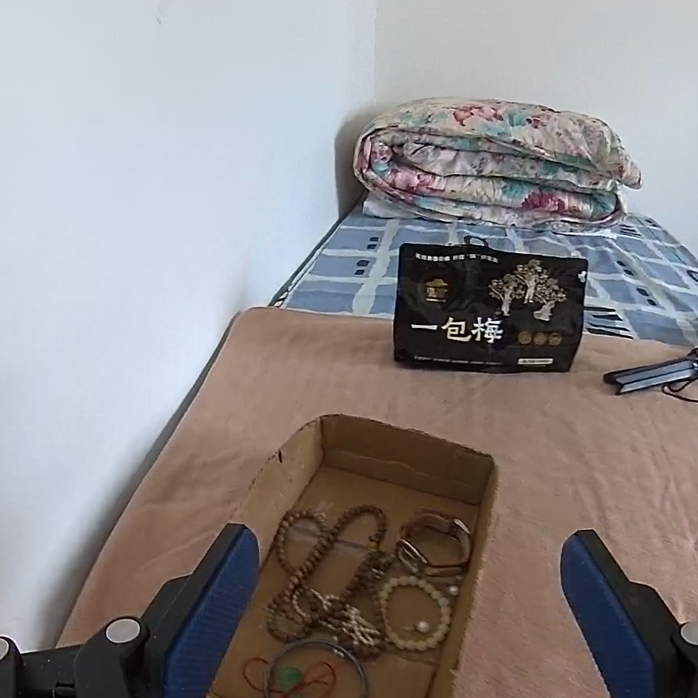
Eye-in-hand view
- Say how far the folded stand at pixel column 661, row 374 is from the black printed bag at pixel column 490, row 315. Give it in cm. Round it. Return JSON.
- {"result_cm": 26}
- Could you tell me whether the black printed bag would fit into a gap 8 cm wide? Return JSON.
- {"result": false}
- Nearer to camera: the folded floral quilt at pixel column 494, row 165, or the blanket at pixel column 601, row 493? Return JSON.
- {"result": "blanket"}
- Of the black printed bag and the green stone, which lies nearer to the camera? Return JSON.
- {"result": "green stone"}
